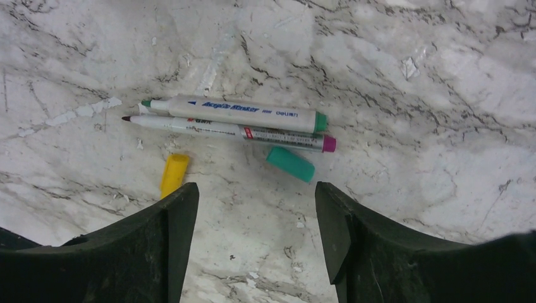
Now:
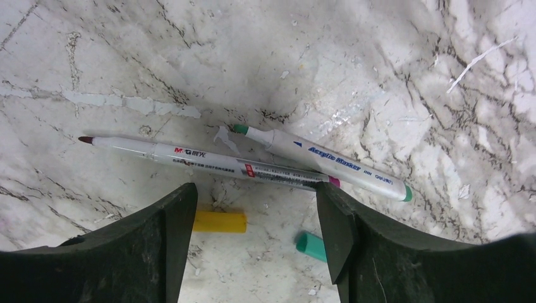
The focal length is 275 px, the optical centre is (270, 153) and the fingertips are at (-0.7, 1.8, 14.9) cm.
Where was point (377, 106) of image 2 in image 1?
[245, 26]
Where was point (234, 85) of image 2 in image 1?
[127, 68]
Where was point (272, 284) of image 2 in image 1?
[257, 224]
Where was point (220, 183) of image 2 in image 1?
[164, 148]
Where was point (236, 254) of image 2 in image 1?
[211, 203]
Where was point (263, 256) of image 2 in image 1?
[234, 200]
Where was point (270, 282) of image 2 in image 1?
[254, 223]
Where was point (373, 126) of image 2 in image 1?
[253, 46]
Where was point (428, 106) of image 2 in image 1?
out of view
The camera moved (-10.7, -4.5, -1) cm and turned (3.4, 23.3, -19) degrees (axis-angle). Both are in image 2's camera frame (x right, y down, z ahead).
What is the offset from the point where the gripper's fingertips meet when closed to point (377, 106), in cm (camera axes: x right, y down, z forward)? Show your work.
In image 1: (245, 26)
Lens distortion: small
With the camera's turn undone = (245, 26) rotated by (-3.4, -23.3, 19) degrees = (172, 14)
Parallax in x = 172 - 377 = -205 px
Pixels from centre = 172 - 270 = -98 px
Depth = (focal length * move right - pixels from centre * move ahead) / parallax = (275 * (-10.7) - (-98) * (-1)) / (-205) = (-2942.5 - 98) / (-205) = -3040.5 / (-205) = 14.8 cm
Right of the camera = (x - centre x) * depth / focal length = (377 - 270) * 14.8 / 275 = 5.8 cm
Down from the camera = (y - centre y) * depth / focal length = (106 - 153) * 14.8 / 275 = -2.5 cm
From the fingertips = (right, down, depth) - fingertips = (5.8, -2.5, 14.8) - (-0.7, 1.8, 14.9) = (6.5, -4.3, -0.1) cm
Between the fingers? no
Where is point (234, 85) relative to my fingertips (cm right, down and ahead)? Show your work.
In image 1: (127, 68)
Lens distortion: small
With the camera's turn undone = (127, 68) rotated by (-3.4, -23.3, 19) degrees = (-3, -18)
Parallax in x = -3 - 234 = -237 px
Pixels from centre = -3 - 270 = -273 px
Depth = (focal length * move right - pixels from centre * move ahead) / parallax = (275 * (-10.7) - (-273) * (-1)) / (-237) = (-2942.5 - 273) / (-237) = -3215.5 / (-237) = 13.6 cm
Right of the camera = (x - centre x) * depth / focal length = (234 - 270) * 13.6 / 275 = -1.8 cm
Down from the camera = (y - centre y) * depth / focal length = (85 - 153) * 13.6 / 275 = -3.4 cm
From the fingertips = (right, down, depth) - fingertips = (-1.8, -3.4, 13.6) - (-0.7, 1.8, 14.9) = (-1.1, -5.2, -1.3) cm
Between the fingers? no
